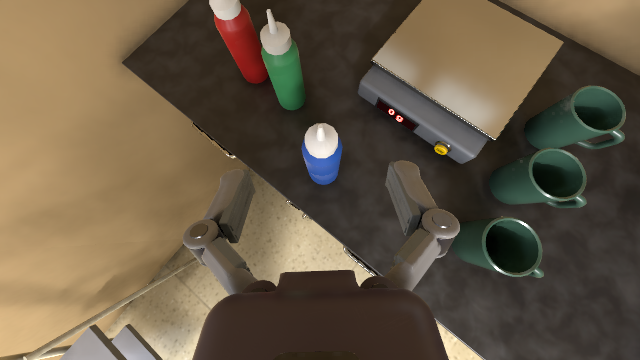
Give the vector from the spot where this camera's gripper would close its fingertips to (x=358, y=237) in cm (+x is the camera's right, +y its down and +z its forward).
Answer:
(6.9, 10.5, 29.0)

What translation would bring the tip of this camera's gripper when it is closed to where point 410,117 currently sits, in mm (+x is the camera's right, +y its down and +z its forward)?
(159, -107, 282)

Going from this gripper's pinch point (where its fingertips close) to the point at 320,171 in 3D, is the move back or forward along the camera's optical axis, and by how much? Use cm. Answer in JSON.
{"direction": "forward", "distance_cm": 21.0}

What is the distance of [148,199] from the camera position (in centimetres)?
85.6

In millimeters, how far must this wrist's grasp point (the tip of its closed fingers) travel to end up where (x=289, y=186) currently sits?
319

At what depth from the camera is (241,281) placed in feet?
0.251

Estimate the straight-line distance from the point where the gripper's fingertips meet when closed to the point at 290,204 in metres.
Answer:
0.614

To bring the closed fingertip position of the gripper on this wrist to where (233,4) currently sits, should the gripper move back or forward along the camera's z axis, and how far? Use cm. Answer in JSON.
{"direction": "forward", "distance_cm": 20.8}

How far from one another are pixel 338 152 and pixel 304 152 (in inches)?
1.77

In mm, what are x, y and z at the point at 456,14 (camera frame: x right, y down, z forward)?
(252, -306, 423)

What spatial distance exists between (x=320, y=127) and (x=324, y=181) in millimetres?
163

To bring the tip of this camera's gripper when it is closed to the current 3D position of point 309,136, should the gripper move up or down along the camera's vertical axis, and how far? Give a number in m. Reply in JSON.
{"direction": "up", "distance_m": 0.051}

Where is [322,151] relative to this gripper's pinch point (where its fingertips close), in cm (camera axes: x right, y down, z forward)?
(0.4, -3.2, 15.6)

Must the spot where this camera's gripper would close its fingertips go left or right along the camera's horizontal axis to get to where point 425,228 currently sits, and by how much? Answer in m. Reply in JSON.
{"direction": "right", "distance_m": 0.040}

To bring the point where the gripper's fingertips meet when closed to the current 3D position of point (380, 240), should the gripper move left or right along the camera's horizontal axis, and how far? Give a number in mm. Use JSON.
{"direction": "right", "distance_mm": 108}

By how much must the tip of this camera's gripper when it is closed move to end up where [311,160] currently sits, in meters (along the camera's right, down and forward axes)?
(-0.011, -0.023, 0.181)

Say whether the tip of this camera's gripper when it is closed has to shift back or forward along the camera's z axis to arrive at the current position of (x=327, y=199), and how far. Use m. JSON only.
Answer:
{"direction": "forward", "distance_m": 0.306}

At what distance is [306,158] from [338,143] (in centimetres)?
4.7

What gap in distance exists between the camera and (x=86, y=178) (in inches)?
24.29

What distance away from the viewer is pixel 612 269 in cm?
38.5
